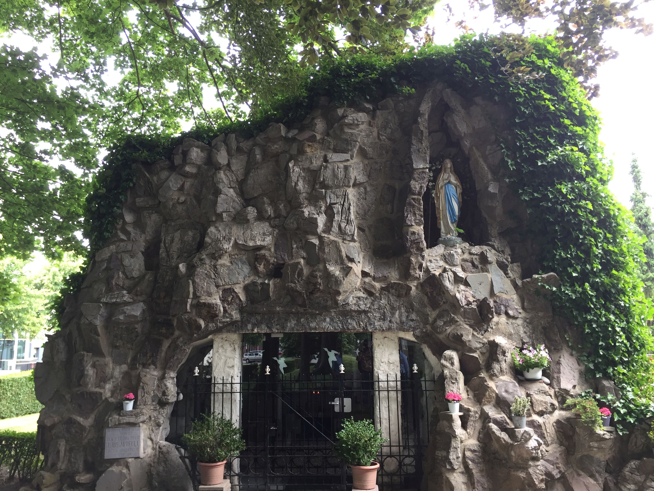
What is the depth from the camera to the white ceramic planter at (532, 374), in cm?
670.7
